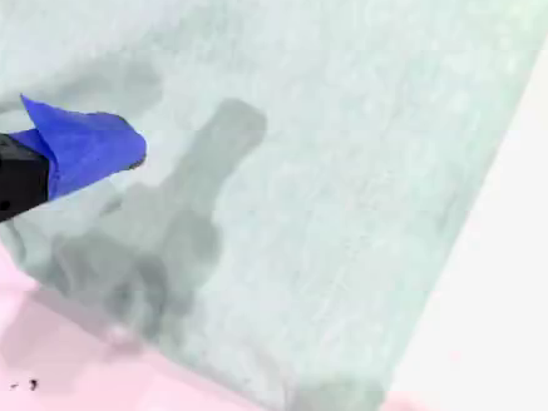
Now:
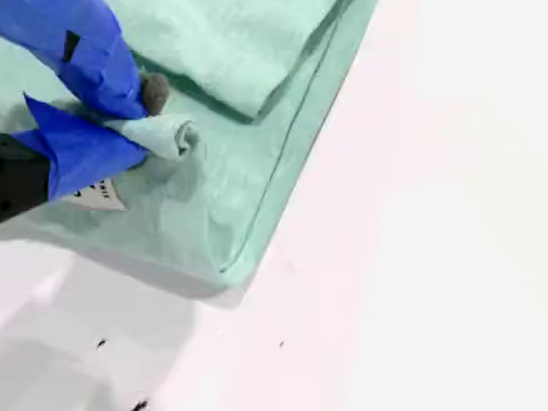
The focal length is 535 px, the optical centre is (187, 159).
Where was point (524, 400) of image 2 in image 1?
out of view
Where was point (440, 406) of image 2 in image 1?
out of view
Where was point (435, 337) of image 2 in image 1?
out of view
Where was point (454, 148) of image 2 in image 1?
out of view
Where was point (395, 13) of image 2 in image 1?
out of view
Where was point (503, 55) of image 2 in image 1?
out of view
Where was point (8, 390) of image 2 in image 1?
out of view
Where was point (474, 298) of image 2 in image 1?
out of view
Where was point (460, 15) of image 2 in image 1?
out of view
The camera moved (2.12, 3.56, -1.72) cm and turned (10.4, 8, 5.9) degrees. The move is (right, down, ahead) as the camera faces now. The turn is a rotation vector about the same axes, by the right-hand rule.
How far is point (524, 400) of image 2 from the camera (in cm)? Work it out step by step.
Same point in image 1: out of view, so can't triangulate
Depth: about 10.7 cm
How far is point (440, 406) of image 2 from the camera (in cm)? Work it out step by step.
Same point in image 1: out of view, so can't triangulate
Depth: about 11.1 cm
